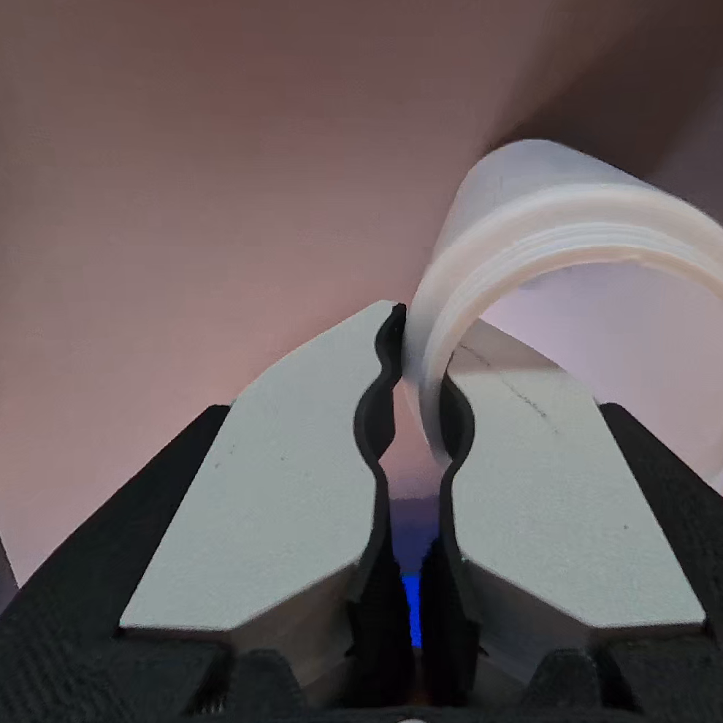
> What distance separates the surface at (339, 481) from the camera? Answer in a sentence.
In this image, the depth of the surface at (339, 481) is roughly 3.2 inches.
> How far does the camera sit from the surface at (334, 390)? Answer in a sentence.
Measured from the camera, the surface at (334, 390) is 3.9 inches away.
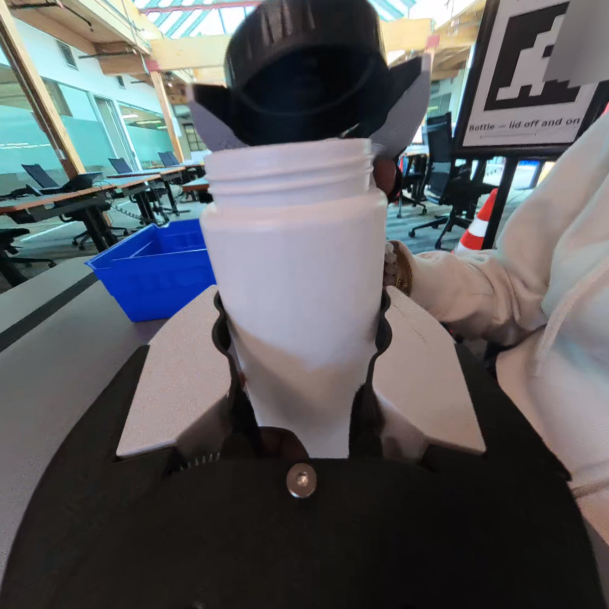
> What distance separates the surface at (392, 120) from the camera? Answer in a sentence.
In this image, the depth of the surface at (392, 120) is roughly 4.4 inches.
> How far does the camera sit from the surface at (429, 11)? Answer in a sentence.
Measured from the camera, the surface at (429, 11) is 195.7 inches away.
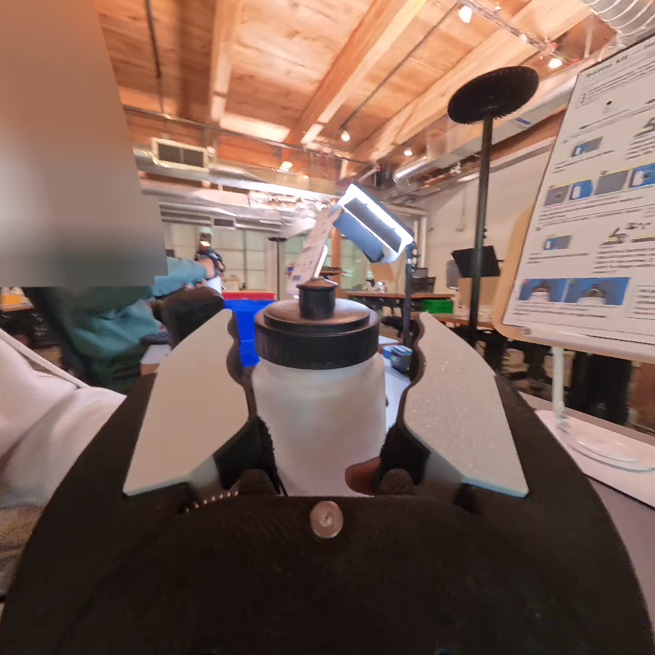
> What distance separates the surface at (495, 138) from the camera? Answer in a sentence.
In this image, the depth of the surface at (495, 138) is roughly 127.8 inches.
> How far does the camera sit from the surface at (404, 95)? Answer in a sentence.
Measured from the camera, the surface at (404, 95) is 145.3 inches away.
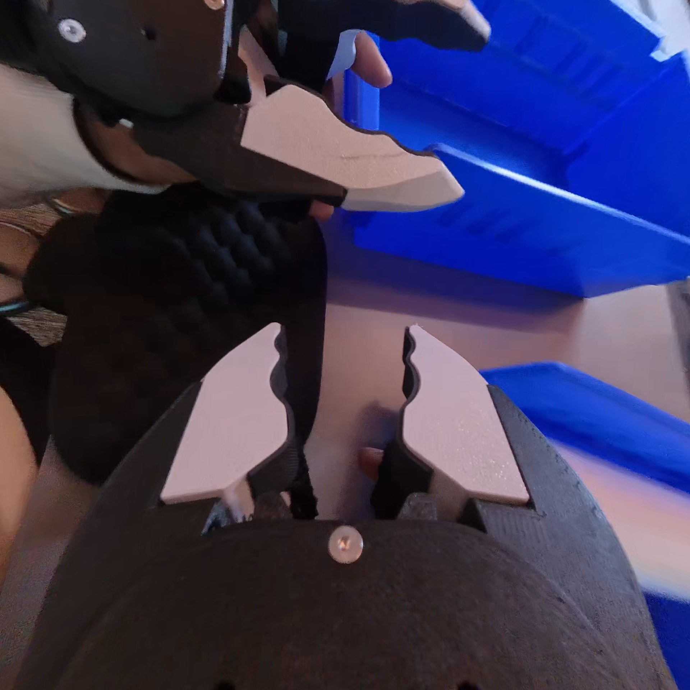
> What distance separates the surface at (81, 51) from the camera? Answer in a sentence.
In this image, the depth of the surface at (81, 51) is roughly 3.4 inches.
> How far does the camera sit from the surface at (344, 429)? Answer in a sentence.
Measured from the camera, the surface at (344, 429) is 7.4 inches away.
